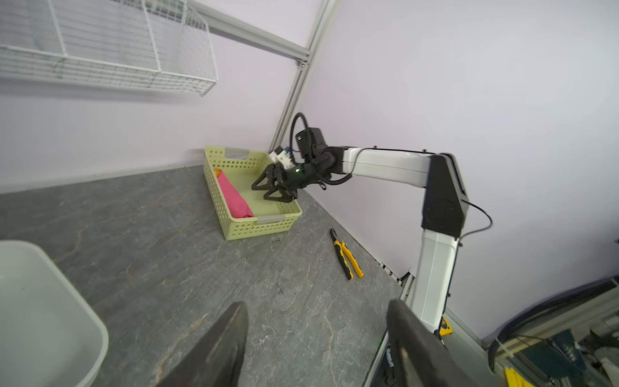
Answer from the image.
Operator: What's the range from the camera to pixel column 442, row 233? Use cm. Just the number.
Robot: 37.6
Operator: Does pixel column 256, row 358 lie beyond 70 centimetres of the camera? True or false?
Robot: False.
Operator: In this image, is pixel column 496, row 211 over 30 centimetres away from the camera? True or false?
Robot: True.
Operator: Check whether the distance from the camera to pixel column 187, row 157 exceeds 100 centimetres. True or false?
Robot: False.
